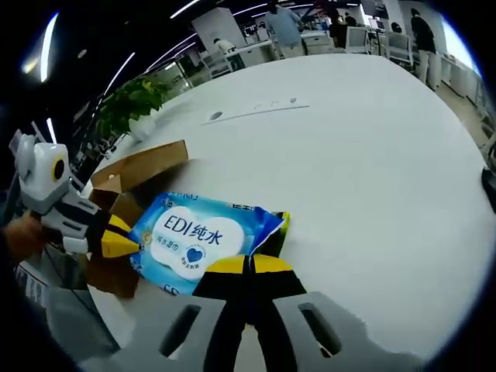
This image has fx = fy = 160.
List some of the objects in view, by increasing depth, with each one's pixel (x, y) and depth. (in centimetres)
1. green potted plant: [129, 109], 48.6 cm
2. white office chair: [217, 66], 255.1 cm

